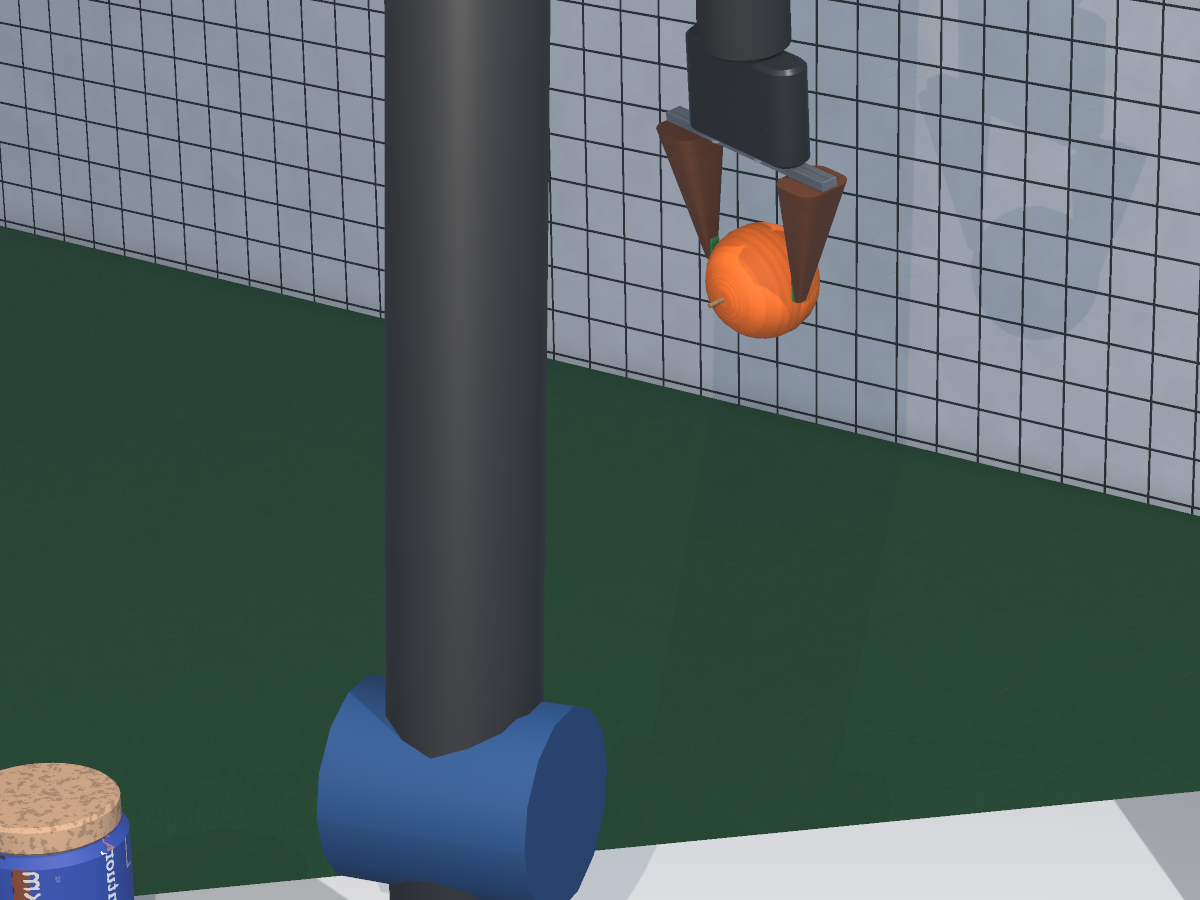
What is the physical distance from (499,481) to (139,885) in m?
1.87

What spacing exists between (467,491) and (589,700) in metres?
2.18

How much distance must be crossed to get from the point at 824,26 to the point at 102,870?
2.73 meters

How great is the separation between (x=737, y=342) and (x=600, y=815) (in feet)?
9.33

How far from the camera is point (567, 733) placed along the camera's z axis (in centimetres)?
194.4

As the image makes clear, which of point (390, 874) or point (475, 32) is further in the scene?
point (390, 874)

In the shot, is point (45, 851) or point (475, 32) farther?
point (45, 851)

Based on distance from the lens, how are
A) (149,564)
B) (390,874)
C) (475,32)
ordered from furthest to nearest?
1. (149,564)
2. (390,874)
3. (475,32)

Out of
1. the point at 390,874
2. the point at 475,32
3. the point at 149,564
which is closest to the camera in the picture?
the point at 475,32

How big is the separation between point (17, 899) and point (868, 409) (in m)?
2.81

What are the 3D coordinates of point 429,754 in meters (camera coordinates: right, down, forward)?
(-0.080, 0.143, 1.931)

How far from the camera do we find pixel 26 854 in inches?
78.46

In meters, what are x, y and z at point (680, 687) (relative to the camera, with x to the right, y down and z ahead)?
(0.080, 0.236, 4.081)

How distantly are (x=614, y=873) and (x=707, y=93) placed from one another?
1.383 feet

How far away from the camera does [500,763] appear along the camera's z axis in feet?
6.30

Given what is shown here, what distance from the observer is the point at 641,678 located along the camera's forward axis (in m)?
4.10

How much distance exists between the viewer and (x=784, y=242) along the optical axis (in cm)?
225.0

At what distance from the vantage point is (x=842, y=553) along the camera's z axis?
4.40 m

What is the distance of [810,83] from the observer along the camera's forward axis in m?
4.64

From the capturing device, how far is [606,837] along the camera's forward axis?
3.77 meters

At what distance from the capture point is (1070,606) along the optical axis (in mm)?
4256

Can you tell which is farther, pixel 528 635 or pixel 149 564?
pixel 149 564

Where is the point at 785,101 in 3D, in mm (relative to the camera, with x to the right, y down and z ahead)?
(98, -184, 2174)
